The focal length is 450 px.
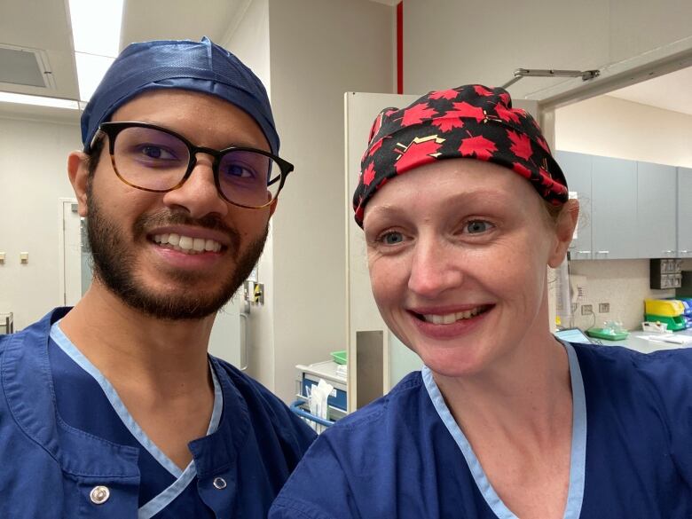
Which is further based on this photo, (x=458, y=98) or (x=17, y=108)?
(x=17, y=108)

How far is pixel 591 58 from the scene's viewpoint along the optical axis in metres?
1.90

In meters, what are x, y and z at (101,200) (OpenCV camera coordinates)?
(-0.50, -0.12, 0.91)

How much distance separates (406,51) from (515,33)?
1.04 meters

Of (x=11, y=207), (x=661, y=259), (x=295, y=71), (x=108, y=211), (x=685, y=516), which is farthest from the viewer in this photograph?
(x=11, y=207)

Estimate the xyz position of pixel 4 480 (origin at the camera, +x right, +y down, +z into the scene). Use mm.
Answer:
(-538, 349, 707)

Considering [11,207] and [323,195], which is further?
[11,207]

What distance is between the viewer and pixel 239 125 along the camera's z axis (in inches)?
38.5

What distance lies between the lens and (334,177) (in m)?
2.99

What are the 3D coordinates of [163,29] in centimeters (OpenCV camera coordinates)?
(-139, -176, 343)

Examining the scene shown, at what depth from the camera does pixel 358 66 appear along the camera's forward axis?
3088 mm

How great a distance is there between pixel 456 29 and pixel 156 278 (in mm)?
2475

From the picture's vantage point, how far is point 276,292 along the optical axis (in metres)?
2.79

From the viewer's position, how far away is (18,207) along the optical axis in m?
5.42

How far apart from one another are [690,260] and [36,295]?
24.8ft

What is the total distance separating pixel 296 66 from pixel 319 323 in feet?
5.41

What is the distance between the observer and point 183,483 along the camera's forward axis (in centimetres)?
86

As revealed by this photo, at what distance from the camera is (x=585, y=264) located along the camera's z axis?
4.04 metres

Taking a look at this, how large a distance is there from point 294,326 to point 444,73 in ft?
6.02

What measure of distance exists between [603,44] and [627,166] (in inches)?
95.5

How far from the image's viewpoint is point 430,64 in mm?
2896

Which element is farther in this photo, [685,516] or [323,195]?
[323,195]

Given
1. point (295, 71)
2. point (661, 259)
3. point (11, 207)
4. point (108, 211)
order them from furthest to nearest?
point (11, 207) → point (661, 259) → point (295, 71) → point (108, 211)
